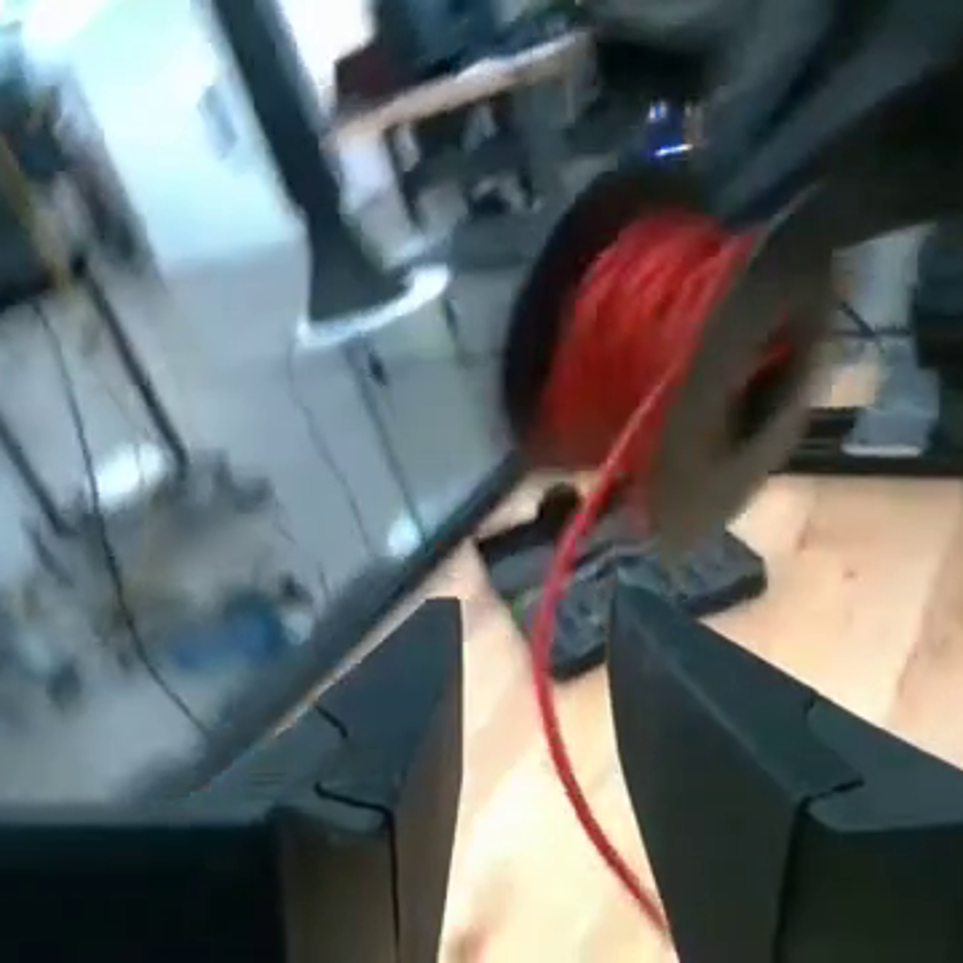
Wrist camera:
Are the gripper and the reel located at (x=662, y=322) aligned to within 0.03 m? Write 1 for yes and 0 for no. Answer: 0
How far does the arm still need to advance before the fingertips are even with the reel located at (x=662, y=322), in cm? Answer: 5.6 cm
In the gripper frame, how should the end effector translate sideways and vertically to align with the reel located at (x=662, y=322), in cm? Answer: 2.6 cm to the right, 3.1 cm up
